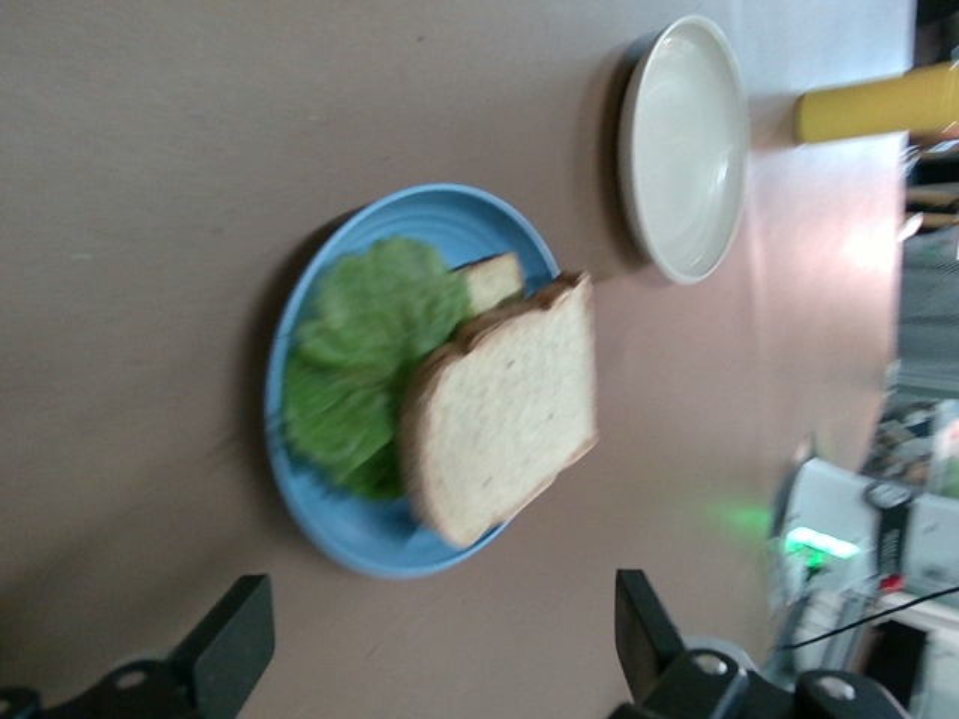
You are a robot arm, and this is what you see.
In the wrist camera image, what side-to-side and up-down translation aligns the tool tip with the lettuce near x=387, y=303? (Unit: cm) Positive means right and up.
Answer: -3.3, 8.1
How far up or down in the gripper frame must the TCP shift to be aligned with the slice near x=498, y=415? (Unit: cm) Use signs: + is up.
Answer: 2.6
How far is it from the fingertips to the blue plate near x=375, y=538? (Unit: cm)
Answer: 14.6
The slice near x=498, y=415 left of the gripper?
Answer: No
How far forward is the lettuce, measured from the fingertips along where the gripper points? (Unit: cm)
Answer: 10.4
